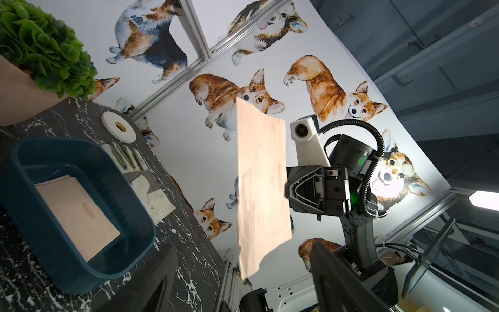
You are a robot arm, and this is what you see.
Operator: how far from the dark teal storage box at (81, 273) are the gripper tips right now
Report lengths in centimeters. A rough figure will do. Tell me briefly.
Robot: Estimated at 28 centimetres.
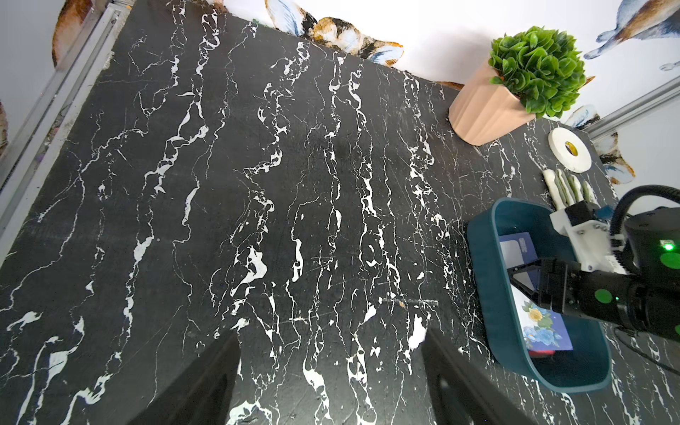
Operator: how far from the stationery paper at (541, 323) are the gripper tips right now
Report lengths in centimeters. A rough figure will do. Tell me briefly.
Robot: Estimated at 44 centimetres.
